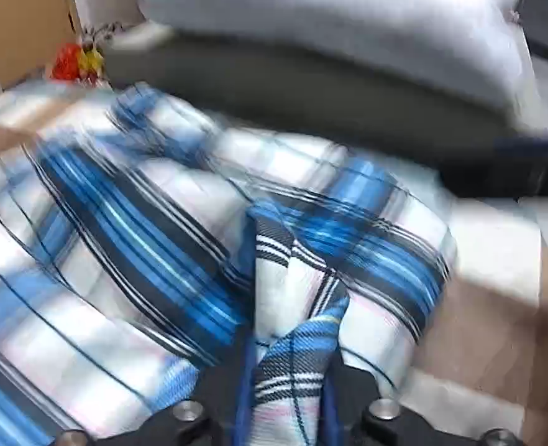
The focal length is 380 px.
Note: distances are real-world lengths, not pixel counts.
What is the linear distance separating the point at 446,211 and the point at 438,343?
0.094 metres

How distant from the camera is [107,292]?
0.515 ft

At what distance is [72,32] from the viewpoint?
6.338 feet

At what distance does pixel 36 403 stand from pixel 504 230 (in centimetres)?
26.1

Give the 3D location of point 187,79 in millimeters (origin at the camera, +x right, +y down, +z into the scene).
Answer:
(-74, -122, 310)

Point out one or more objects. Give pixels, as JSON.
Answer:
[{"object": "plaid shirt", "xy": [48, 255]}]

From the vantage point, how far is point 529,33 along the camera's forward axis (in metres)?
1.363

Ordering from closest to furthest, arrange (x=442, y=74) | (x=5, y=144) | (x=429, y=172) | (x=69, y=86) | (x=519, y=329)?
(x=519, y=329)
(x=442, y=74)
(x=429, y=172)
(x=5, y=144)
(x=69, y=86)

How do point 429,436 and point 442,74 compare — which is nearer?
point 429,436

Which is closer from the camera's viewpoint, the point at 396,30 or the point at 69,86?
the point at 396,30

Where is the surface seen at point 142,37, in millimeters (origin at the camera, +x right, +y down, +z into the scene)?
(-138, -197, 358)

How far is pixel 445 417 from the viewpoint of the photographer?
14.1cm

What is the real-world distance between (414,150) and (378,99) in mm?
41

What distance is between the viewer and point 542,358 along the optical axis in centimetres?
15.3

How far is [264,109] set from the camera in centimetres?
28.9

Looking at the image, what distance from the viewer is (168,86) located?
324 mm

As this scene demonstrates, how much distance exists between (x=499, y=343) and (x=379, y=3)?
0.680ft

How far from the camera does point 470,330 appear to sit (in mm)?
170
